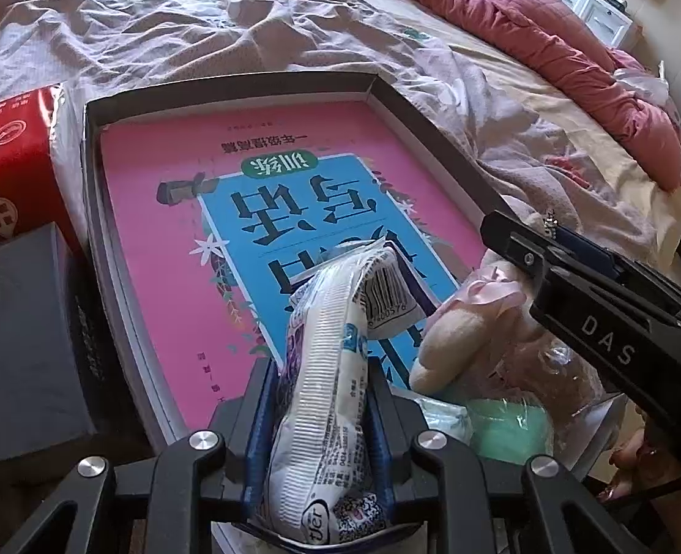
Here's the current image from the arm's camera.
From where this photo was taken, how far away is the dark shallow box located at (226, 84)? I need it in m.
0.221 m
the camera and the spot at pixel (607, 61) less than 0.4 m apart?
nope
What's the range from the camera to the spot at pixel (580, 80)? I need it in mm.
547 mm
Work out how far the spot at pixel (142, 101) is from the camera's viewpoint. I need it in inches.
7.6 in
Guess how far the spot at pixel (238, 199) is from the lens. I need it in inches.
7.8 in
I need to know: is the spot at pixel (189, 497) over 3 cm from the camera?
yep
